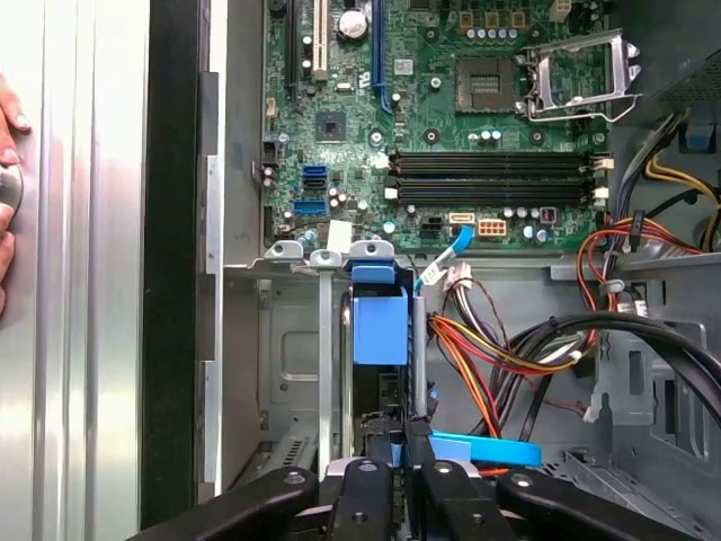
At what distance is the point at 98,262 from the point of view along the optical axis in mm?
337

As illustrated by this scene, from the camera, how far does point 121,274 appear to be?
13.25 inches

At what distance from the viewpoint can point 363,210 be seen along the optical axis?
31.4cm

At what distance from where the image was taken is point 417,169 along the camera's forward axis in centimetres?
31.2

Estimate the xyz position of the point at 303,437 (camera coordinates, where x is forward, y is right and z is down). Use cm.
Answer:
(31.3, -4.0, 11.4)

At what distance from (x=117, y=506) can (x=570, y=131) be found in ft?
1.414

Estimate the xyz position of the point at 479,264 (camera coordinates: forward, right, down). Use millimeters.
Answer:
(323, 86, -8)

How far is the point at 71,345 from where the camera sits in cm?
33.4

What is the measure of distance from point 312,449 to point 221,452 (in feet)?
0.439

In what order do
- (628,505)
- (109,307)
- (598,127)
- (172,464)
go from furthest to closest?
(109,307) → (598,127) → (628,505) → (172,464)

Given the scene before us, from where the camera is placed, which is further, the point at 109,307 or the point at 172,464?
the point at 109,307

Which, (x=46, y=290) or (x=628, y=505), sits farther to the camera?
(x=46, y=290)

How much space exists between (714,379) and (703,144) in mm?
208

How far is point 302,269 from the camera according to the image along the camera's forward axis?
0.695 feet

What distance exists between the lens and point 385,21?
32.2 centimetres

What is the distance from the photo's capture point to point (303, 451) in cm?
28.4

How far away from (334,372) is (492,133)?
0.215 meters
